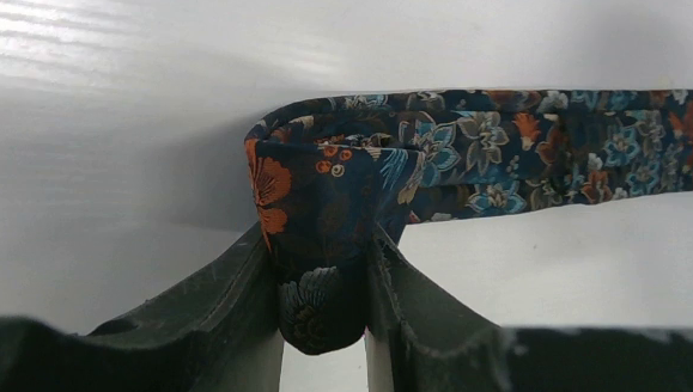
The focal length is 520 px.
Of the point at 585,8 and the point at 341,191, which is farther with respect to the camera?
the point at 585,8

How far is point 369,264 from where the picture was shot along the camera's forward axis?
11.7cm

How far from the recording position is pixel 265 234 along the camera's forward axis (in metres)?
0.12

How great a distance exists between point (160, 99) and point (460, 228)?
153 mm

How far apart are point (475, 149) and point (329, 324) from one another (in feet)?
0.47

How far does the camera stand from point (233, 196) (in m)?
0.18

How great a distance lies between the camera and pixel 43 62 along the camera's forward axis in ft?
0.46

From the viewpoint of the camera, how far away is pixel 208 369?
68mm

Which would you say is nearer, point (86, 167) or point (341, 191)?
point (341, 191)

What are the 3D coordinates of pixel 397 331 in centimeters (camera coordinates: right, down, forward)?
(0.7, 1.9, 7.3)

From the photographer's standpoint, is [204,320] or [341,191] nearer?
[204,320]

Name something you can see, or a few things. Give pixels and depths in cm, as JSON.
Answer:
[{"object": "strip", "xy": [542, 146], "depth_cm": 26.8}]

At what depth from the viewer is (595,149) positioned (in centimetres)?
29.6

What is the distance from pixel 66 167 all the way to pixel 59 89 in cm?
2.2

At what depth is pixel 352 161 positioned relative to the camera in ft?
0.37

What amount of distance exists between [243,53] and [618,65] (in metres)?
0.25

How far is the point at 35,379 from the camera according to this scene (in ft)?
0.12

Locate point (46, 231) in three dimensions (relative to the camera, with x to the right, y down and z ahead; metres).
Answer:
(-0.086, 0.010, 0.147)
